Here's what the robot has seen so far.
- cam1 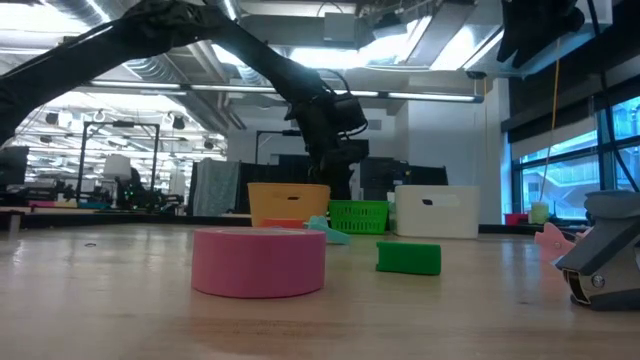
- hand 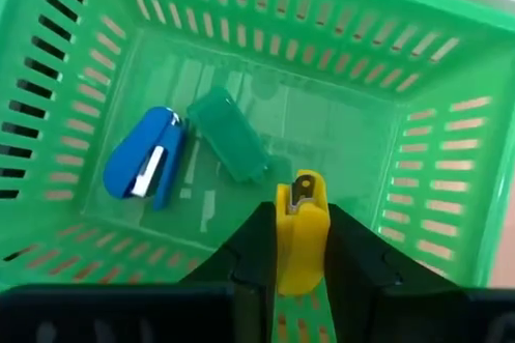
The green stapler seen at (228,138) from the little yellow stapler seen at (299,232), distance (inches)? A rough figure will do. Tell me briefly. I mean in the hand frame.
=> It's about 2 in.
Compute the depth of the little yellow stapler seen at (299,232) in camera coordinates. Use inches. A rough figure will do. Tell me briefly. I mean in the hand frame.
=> Somewhere near 3 in.
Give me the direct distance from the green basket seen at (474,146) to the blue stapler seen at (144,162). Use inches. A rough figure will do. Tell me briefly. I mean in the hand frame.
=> My estimate is 4 in.
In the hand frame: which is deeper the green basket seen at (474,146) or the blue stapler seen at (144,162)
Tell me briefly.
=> The blue stapler is further.
